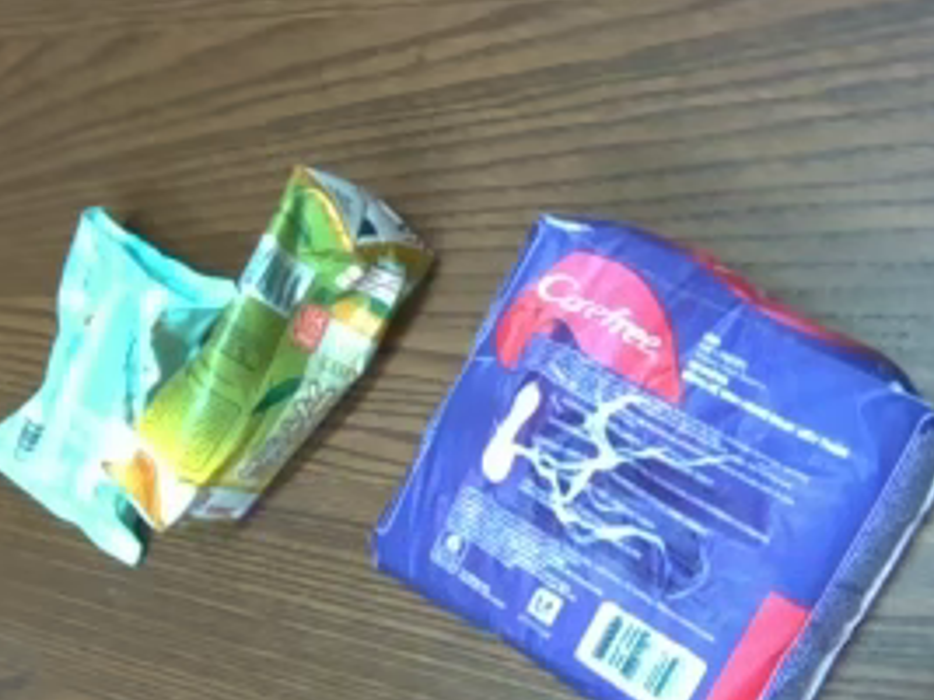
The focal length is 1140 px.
How wide does the purple packet measure? Tell me briefly.
The breadth of the purple packet is about 5.1in.
distance the purple packet at (683, 456) and the barcode at (631, 652)
Tell me briefly.
From the purple packet at (683, 456) to the barcode at (631, 652) it is 2.2in.
How far does the camera sit from the barcode at (631, 652)? Tell me briefly.
In camera coordinates, the barcode at (631, 652) has a depth of 12.3in.
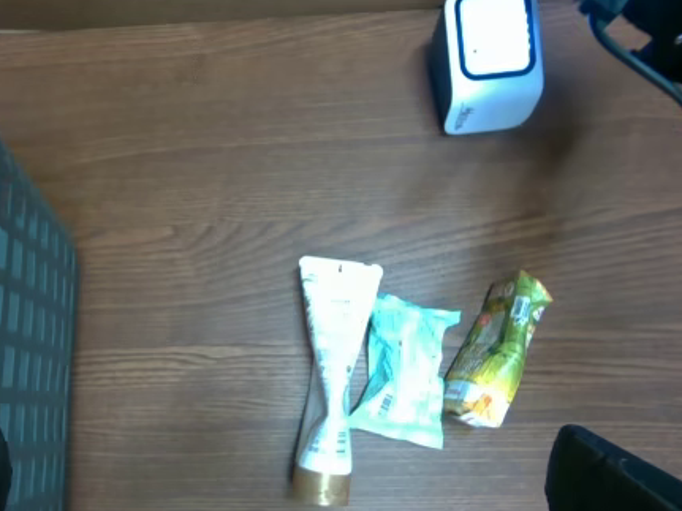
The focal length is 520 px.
How wide does the yellow-green packet at (486, 367) measure? Tell me briefly.
The breadth of the yellow-green packet at (486, 367) is about 2.2in.
How far does the camera sit from the yellow-green packet at (486, 367)? Tell me briefly.
In camera coordinates, the yellow-green packet at (486, 367) has a depth of 16.7in.
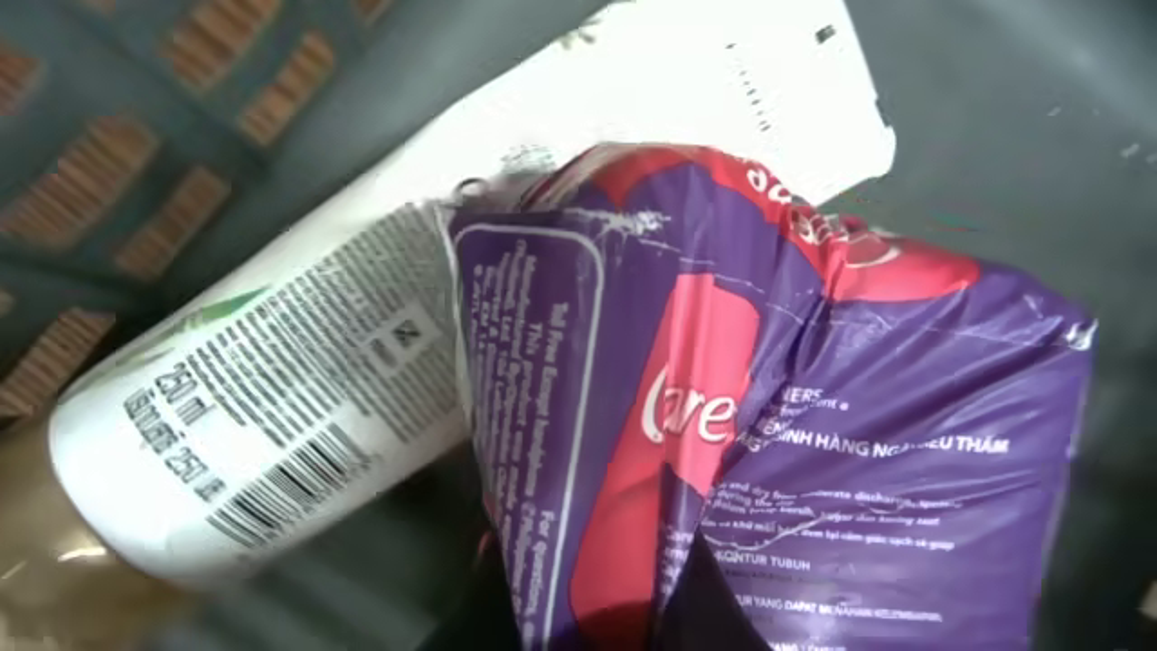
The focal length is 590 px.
How wide does the printed barcode at (263, 512) measure? Tell me briefly.
The breadth of the printed barcode at (263, 512) is about 0.4in.
How far does the camera sit from the printed barcode at (263, 512)? Tell me briefly.
In camera coordinates, the printed barcode at (263, 512) has a depth of 4.2in.
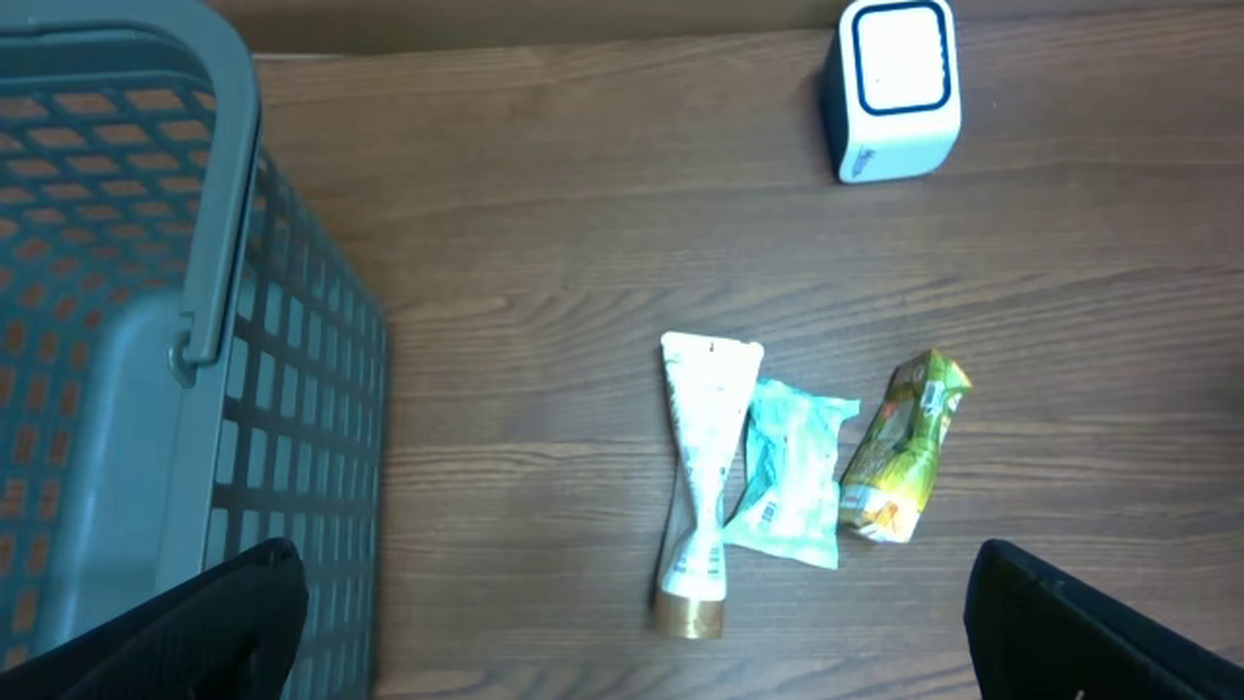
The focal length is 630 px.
How far does the camera sit from the yellow-green packet? Tell me briefly.
In camera coordinates, the yellow-green packet has a depth of 16.7in.
